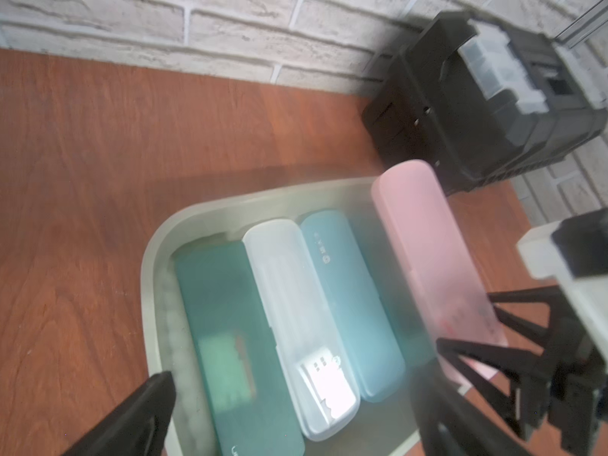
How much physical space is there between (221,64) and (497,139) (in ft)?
1.205

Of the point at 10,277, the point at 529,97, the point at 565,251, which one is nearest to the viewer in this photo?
the point at 565,251

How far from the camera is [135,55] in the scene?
31.9cm

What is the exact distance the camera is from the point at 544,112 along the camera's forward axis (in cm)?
32.8

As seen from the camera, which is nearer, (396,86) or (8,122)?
(8,122)

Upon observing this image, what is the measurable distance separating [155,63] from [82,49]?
75mm

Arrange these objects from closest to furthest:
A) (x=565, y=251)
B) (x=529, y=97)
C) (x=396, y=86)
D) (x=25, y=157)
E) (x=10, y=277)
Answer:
(x=565, y=251)
(x=10, y=277)
(x=25, y=157)
(x=529, y=97)
(x=396, y=86)

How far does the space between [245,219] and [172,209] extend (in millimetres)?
84

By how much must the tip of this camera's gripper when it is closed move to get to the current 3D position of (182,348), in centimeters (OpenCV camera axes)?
(-11.2, 5.4, 14.1)

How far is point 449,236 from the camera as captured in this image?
0.940ft

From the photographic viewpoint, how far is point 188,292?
0.233 meters

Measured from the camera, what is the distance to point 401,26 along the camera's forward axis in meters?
0.411

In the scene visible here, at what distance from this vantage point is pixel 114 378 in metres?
0.212

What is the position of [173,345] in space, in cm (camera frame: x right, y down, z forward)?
(-12.2, 10.3, 23.2)

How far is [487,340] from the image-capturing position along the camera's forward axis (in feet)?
0.857

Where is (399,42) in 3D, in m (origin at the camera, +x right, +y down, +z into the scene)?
(0.158, -0.289, 0.437)

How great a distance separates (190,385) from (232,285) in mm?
92

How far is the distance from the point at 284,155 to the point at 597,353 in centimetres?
34.9

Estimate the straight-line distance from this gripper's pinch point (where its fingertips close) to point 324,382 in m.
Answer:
0.201

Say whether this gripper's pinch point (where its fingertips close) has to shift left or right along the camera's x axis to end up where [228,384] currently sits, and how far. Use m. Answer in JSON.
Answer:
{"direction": "left", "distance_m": 0.065}

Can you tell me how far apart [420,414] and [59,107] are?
39.7 cm

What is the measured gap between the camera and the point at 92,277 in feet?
0.751

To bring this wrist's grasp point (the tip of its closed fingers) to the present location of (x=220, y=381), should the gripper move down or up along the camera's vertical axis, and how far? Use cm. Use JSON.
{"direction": "down", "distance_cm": 7.6}

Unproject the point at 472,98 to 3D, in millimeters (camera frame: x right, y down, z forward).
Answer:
(200, -144, 314)

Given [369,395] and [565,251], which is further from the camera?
[369,395]

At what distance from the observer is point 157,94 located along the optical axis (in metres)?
0.320

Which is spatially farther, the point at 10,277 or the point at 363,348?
the point at 363,348
